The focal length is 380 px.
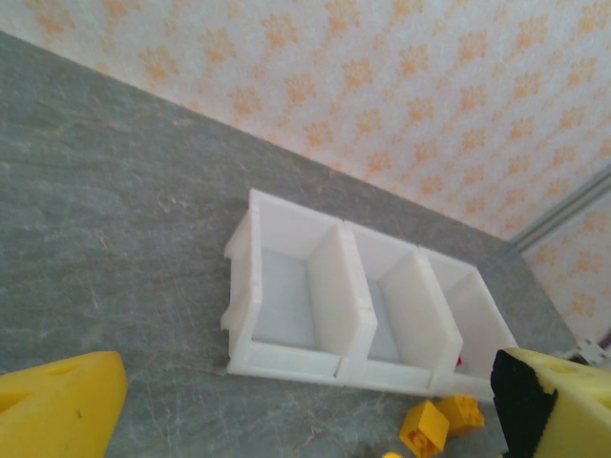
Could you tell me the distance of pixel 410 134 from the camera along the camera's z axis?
706mm

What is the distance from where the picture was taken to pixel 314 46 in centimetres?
57.4

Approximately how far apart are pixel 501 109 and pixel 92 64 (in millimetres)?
694

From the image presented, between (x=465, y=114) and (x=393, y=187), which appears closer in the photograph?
(x=465, y=114)

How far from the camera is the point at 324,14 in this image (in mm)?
544

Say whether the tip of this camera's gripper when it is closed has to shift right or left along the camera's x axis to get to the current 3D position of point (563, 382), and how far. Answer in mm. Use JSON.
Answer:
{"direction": "right", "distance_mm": 48}

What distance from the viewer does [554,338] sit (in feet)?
2.331

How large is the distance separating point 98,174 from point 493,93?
0.648m

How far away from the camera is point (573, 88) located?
26.60 inches

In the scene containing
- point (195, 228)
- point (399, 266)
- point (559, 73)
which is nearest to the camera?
point (195, 228)

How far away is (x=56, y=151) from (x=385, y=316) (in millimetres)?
434

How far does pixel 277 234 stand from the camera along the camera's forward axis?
1.455 ft

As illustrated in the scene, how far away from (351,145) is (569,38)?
0.390 meters

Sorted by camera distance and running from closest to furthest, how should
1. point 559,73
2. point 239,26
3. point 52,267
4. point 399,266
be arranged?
1. point 52,267
2. point 399,266
3. point 239,26
4. point 559,73

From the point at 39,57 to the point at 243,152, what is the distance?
0.963 feet

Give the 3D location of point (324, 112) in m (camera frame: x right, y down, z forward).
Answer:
(0.041, -0.206, 0.654)

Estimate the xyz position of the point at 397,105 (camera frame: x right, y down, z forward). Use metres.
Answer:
(0.172, -0.221, 0.663)

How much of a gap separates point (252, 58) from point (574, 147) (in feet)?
2.234

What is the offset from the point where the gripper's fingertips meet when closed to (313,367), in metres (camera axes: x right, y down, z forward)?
(0.011, 0.092, 0.250)

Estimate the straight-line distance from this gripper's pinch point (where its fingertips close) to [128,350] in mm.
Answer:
266

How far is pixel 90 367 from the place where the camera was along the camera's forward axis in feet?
0.272

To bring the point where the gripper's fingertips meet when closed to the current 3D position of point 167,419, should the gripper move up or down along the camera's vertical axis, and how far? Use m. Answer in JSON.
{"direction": "down", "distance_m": 0.112}

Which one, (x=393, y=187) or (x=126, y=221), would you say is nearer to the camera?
(x=126, y=221)

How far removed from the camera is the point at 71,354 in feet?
0.935

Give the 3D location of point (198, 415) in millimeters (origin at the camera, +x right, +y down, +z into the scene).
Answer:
(-83, 150, 302)

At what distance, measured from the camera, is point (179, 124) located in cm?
55.1

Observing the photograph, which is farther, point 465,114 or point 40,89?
point 465,114
